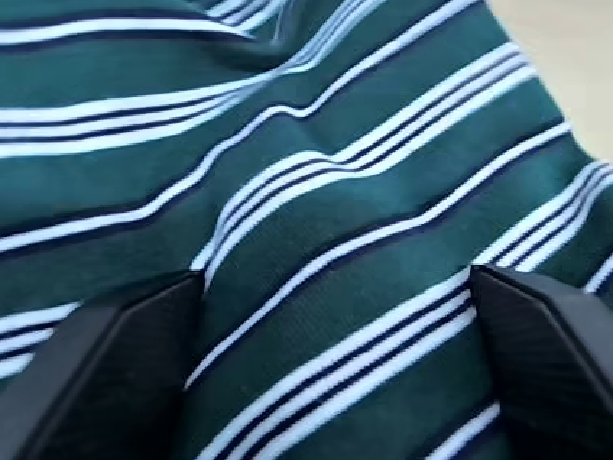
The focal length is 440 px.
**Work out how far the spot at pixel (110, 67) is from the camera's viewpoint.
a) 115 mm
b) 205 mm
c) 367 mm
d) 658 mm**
a)

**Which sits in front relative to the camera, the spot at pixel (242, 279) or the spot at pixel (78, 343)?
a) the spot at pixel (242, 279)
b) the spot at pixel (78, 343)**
b)

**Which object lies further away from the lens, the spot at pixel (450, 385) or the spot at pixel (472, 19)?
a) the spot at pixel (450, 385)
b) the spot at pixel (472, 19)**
b)

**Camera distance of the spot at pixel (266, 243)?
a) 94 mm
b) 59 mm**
a)

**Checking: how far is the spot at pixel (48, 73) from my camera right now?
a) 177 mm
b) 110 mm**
b)

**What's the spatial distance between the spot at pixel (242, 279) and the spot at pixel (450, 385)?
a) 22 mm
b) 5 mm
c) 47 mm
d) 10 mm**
c)

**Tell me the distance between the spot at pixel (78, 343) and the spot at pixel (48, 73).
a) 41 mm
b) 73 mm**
b)

